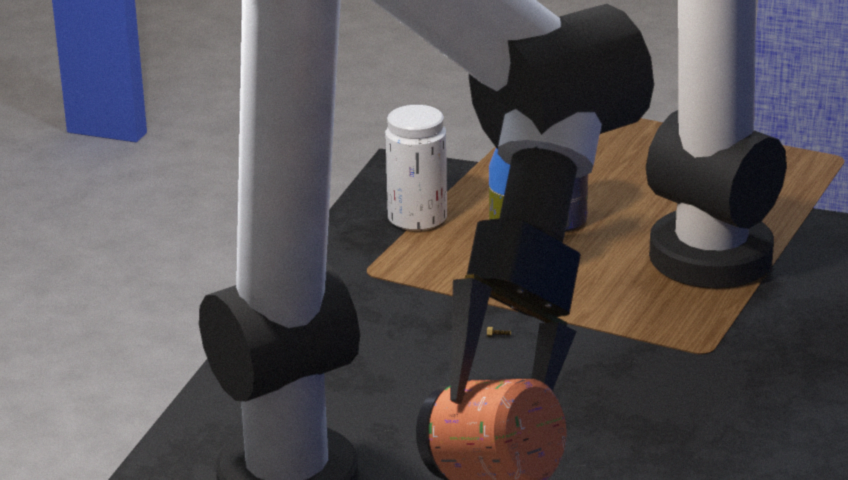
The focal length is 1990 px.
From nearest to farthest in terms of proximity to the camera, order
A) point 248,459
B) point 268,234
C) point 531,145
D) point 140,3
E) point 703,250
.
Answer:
1. point 531,145
2. point 268,234
3. point 248,459
4. point 703,250
5. point 140,3

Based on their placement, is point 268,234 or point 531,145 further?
point 268,234

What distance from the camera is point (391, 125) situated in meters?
2.309

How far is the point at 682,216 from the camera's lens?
224.3cm

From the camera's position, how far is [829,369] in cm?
208.3

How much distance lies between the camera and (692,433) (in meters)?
1.984

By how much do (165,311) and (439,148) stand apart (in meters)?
1.239

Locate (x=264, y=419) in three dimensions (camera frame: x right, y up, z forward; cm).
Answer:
(-14.7, -16.6, 183.1)

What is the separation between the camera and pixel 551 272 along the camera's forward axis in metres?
1.561

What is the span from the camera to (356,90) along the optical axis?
4.240 m

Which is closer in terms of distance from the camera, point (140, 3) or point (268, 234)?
point (268, 234)

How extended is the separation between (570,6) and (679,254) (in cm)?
247.2

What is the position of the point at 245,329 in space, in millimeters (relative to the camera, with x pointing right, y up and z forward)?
(-158, -79, 1758)

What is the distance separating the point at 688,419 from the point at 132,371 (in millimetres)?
1471

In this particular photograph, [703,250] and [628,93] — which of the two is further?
[703,250]

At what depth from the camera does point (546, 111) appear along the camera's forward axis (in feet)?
5.111

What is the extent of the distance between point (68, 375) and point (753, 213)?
1443 mm

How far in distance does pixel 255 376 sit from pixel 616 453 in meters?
0.399

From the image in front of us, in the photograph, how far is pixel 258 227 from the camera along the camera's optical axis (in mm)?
1717

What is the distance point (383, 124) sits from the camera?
4089 millimetres

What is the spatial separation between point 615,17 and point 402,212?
77.3 cm

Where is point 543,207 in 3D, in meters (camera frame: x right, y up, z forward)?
(0.094, 0.026, 1.562)

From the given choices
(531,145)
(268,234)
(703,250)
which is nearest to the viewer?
(531,145)
